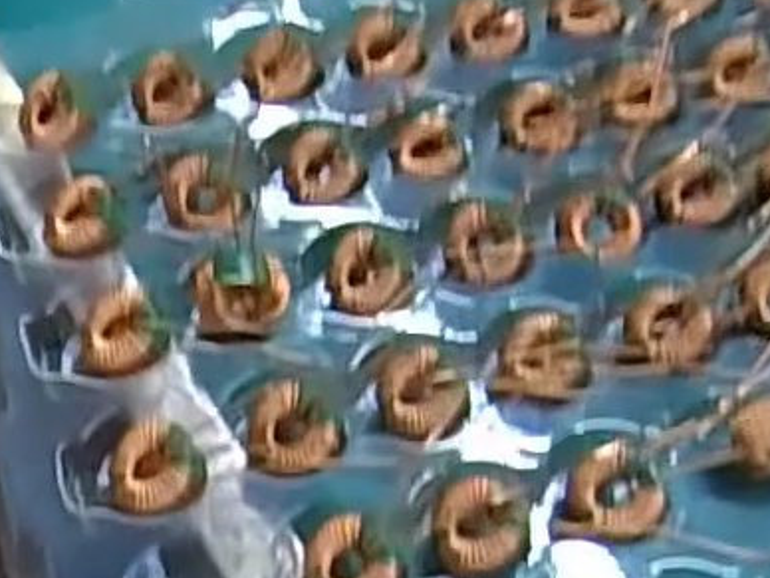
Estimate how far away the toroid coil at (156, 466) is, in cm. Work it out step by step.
Edge pixels: (155, 416), (155, 515)
Real size ~ 2.2 cm
Apparent size = 515 - 416 = 99 px
Focal length ~ 1180 px
Depth = focal length * real size / apparent size = 1180 * 2.2 / 99 = 26.2 cm
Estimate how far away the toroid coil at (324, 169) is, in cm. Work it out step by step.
Edge pixels: (282, 172), (367, 173)
Real size ~ 2.2 cm
Apparent size = sqrt((367 - 282)**2 + (173 - 172)**2) = 85 px
Depth = focal length * real size / apparent size = 1180 * 2.2 / 85 = 30.5 cm
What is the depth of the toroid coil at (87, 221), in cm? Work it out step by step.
Edge pixels: (83, 173), (83, 258)
Real size ~ 2.2 cm
Apparent size = 258 - 173 = 85 px
Depth = focal length * real size / apparent size = 1180 * 2.2 / 85 = 30.5 cm
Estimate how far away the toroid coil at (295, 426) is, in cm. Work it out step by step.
Edge pixels: (245, 433), (345, 433)
Real size ~ 2.3 cm
Apparent size = 345 - 245 = 100 px
Depth = focal length * real size / apparent size = 1180 * 2.3 / 100 = 27.1 cm
